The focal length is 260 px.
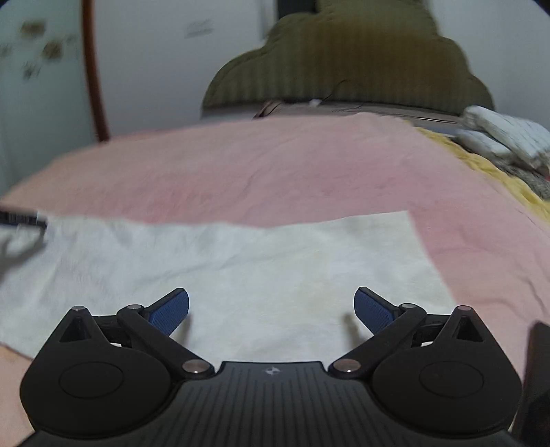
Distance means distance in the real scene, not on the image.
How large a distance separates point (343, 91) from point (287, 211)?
1.384 m

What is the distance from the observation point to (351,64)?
1260mm

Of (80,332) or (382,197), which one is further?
(382,197)

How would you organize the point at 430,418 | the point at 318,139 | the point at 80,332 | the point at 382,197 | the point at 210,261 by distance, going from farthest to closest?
the point at 318,139
the point at 382,197
the point at 210,261
the point at 80,332
the point at 430,418

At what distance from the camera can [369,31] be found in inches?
44.74

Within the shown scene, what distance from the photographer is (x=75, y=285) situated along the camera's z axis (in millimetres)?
219

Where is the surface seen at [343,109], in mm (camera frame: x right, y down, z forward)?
(377, -699, 1284)

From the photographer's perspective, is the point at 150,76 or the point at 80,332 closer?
the point at 80,332

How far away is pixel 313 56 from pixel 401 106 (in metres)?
0.678

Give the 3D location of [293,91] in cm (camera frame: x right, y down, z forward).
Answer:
(9.7, -83.6, 133.9)

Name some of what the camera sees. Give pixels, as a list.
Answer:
- yellow blanket (498,175)
- pants (240,254)

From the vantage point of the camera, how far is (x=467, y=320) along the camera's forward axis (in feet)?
0.241

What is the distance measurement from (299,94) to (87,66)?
143.0 cm

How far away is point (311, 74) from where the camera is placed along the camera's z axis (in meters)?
1.287

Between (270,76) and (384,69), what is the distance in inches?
28.91

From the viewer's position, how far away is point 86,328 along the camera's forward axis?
0.216ft

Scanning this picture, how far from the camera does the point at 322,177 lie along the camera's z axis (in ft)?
1.352

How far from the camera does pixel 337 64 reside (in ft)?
4.127
